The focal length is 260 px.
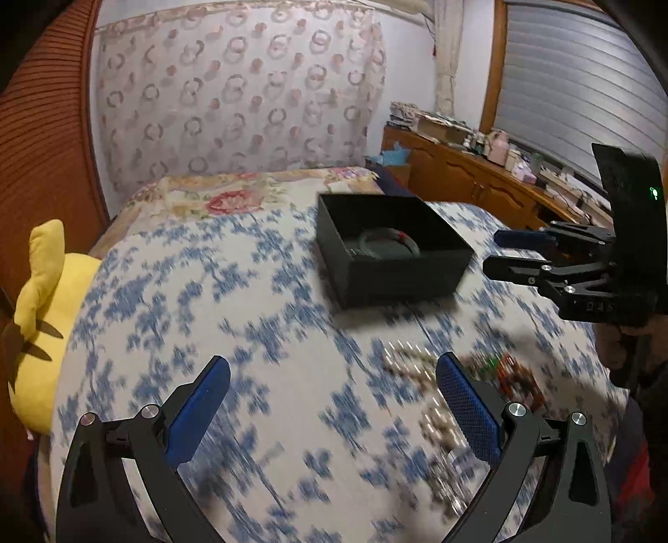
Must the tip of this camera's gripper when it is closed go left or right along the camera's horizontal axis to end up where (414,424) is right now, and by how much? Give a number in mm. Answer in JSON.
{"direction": "right", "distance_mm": 55}

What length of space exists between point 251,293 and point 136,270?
155 millimetres

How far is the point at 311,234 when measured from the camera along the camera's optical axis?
31.1 centimetres

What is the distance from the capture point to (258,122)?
1.618 meters

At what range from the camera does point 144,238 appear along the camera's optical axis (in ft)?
0.922

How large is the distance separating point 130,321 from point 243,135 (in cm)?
193.8

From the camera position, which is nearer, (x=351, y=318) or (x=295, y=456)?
(x=295, y=456)

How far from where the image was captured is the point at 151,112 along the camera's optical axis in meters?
1.187

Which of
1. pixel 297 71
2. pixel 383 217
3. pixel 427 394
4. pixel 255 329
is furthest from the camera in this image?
pixel 297 71

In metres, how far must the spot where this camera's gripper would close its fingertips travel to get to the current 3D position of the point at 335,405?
0.053

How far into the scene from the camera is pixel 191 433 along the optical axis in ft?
0.223

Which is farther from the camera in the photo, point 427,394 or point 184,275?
point 184,275

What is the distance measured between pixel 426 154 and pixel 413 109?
54.6 centimetres

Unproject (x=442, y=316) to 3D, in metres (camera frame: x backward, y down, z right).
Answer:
(-0.228, 0.031, 0.103)

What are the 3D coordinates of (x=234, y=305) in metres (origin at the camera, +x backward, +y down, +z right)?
(-0.214, 0.018, -0.088)

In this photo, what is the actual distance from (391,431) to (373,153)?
7.916 ft

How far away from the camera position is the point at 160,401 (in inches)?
5.42

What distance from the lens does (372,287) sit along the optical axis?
209 millimetres

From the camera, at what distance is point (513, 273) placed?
140 mm

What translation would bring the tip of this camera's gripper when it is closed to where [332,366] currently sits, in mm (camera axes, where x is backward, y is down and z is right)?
(-50, 25, -1)

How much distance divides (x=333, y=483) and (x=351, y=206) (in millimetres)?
271

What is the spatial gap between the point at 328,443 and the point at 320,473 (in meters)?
0.020

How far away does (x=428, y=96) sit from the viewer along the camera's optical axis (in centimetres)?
176.5

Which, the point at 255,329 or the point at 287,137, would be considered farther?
the point at 287,137

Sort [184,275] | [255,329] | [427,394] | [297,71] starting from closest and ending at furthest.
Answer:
1. [427,394]
2. [255,329]
3. [184,275]
4. [297,71]

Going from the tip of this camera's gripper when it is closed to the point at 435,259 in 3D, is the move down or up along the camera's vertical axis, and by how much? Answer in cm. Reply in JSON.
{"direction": "up", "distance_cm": 5.5}

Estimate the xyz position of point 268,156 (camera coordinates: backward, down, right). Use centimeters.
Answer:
(-183.6, -102.4, -52.5)
